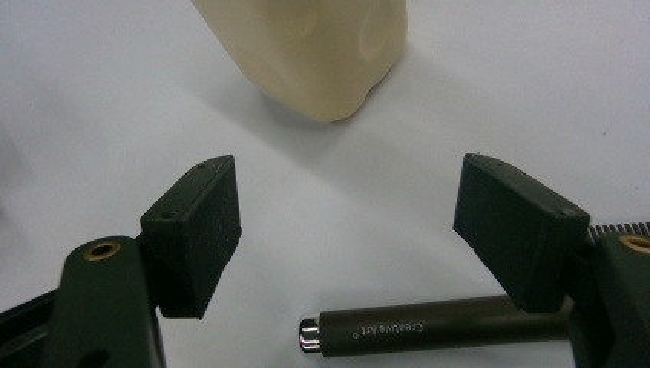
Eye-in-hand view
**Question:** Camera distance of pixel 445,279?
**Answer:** About 0.155 m

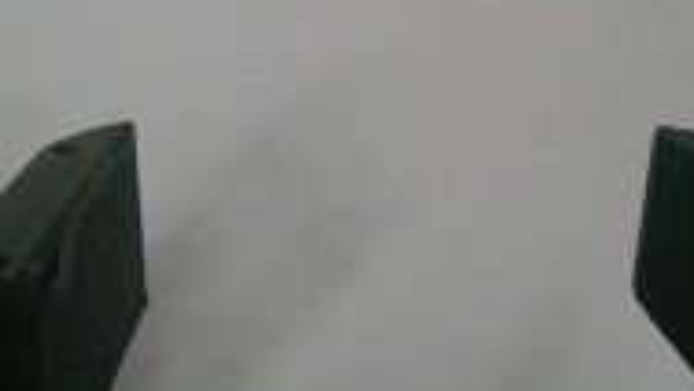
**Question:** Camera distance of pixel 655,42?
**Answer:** About 0.209 m

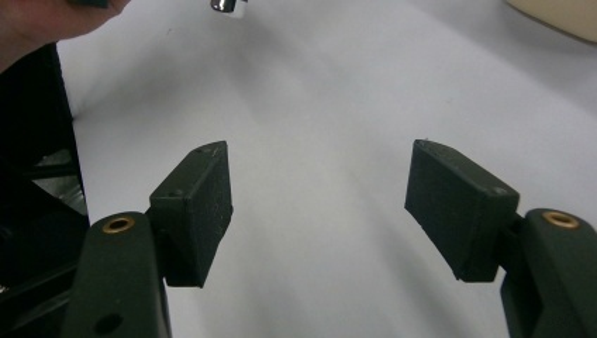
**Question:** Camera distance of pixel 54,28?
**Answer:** About 0.189 m

